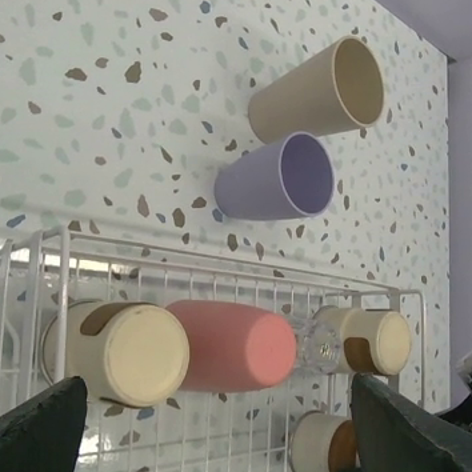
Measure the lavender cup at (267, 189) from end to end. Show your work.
True size ≈ 11.7 cm
Edges: (221, 210), (329, 163)
Size in pixels = √((329 − 221)² + (210 − 163)²) = 118 px
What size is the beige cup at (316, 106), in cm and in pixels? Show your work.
True size ≈ 14.2 cm
Edges: (261, 141), (378, 68)
Size in pixels = √((378 − 261)² + (141 − 68)²) = 138 px
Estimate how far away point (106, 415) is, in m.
0.45
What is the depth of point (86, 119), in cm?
44.5
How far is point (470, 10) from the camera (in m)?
0.80
